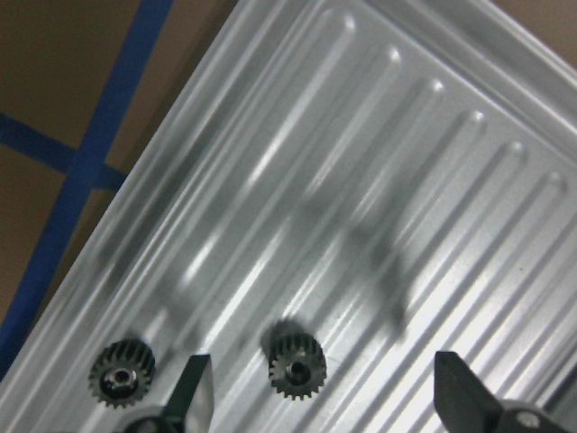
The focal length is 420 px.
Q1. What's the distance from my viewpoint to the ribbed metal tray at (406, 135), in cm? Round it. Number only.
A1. 15

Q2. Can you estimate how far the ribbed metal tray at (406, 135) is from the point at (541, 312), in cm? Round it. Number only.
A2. 9

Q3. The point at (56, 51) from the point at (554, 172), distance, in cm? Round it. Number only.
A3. 19

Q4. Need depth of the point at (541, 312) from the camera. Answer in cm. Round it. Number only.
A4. 17

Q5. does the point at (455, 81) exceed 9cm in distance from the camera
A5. Yes

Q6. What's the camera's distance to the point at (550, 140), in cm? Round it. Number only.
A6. 16

